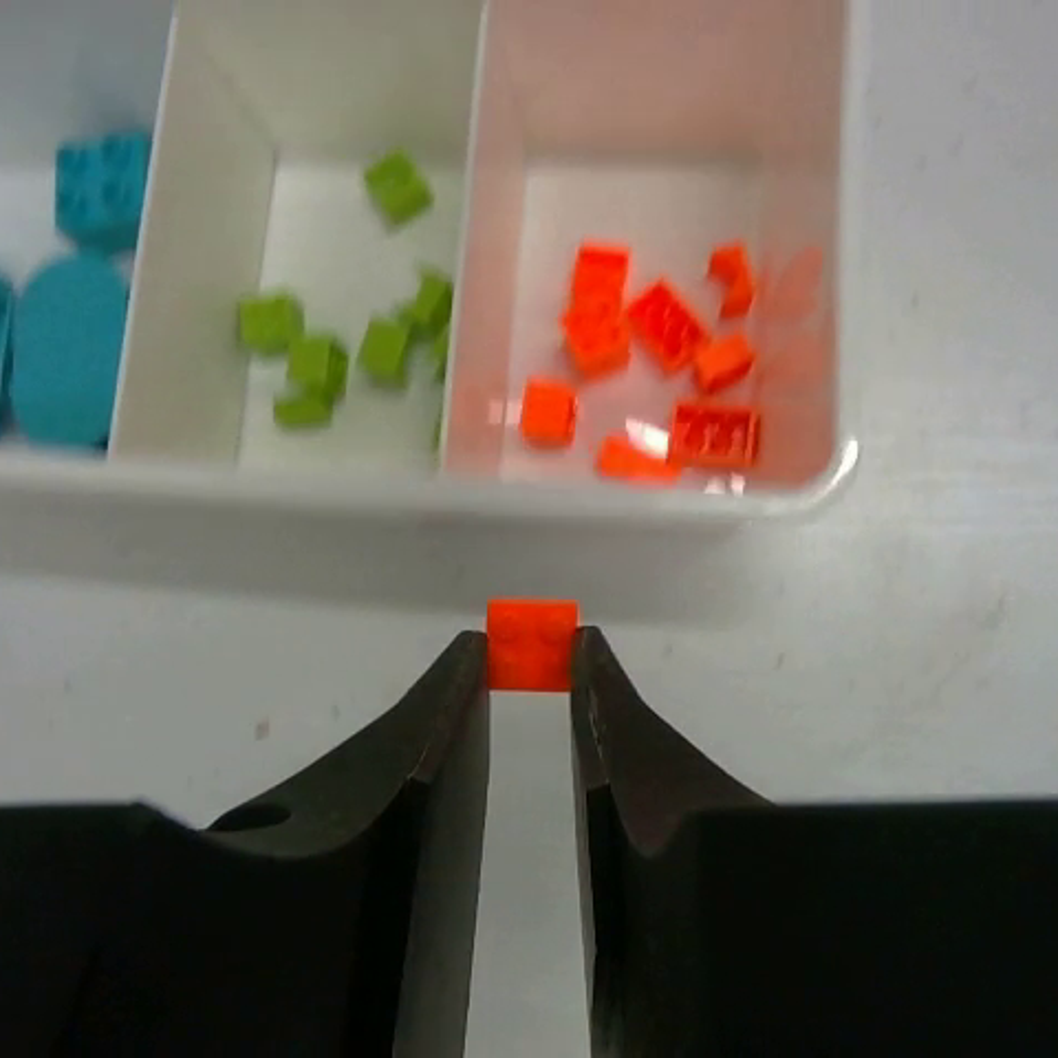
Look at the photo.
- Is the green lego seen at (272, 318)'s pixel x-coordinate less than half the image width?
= yes
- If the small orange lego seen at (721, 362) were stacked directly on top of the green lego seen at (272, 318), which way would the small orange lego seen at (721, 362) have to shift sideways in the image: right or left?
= left
